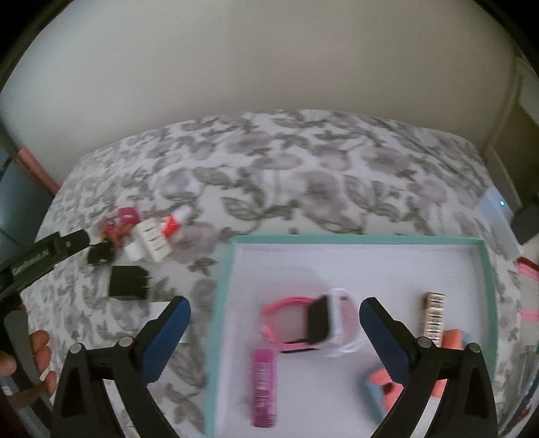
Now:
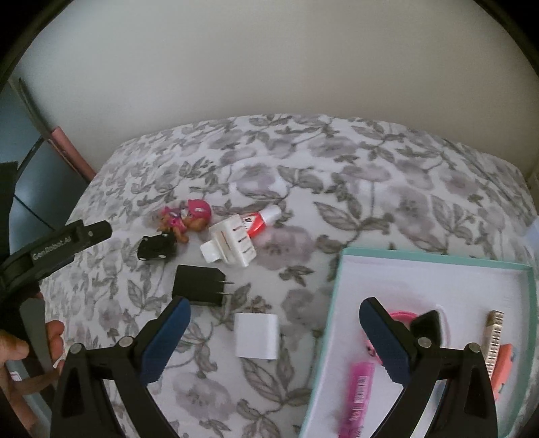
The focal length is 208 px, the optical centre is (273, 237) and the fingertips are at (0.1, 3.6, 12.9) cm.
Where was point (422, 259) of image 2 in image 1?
[328, 242]
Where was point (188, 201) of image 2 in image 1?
[119, 210]
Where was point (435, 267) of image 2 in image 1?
[347, 248]
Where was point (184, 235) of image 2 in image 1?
[120, 239]
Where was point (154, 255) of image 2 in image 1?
[97, 260]
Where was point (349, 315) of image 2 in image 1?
[246, 302]
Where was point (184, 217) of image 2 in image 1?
[117, 224]
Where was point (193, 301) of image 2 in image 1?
[125, 297]
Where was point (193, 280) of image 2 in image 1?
[123, 278]
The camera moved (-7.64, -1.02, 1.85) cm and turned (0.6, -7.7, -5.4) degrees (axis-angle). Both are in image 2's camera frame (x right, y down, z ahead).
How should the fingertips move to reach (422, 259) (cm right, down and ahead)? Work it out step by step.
In image 1: (328, 242)
Lens distortion: too large to triangulate
Depth ≈ 16.5 cm
Right of the camera ≈ 14.6 cm
Down from the camera ≈ 2.2 cm
Offset = (right, down, depth) - fingertips = (14.6, 2.2, 16.5) - (0.1, 3.6, 12.9) = (14.5, -1.4, 3.6) cm
Between the fingers? no
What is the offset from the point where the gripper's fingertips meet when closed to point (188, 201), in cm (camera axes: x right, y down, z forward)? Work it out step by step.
In image 1: (119, 210)
Lens distortion: too large to triangulate
Depth ≈ 25.3 cm
Right of the camera ≈ -11.1 cm
Down from the camera ≈ -4.7 cm
Offset = (right, down, depth) - fingertips = (-11.1, -4.7, 25.3) - (0.1, 3.6, 12.9) = (-11.2, -8.3, 12.4) cm
Between the fingers? no
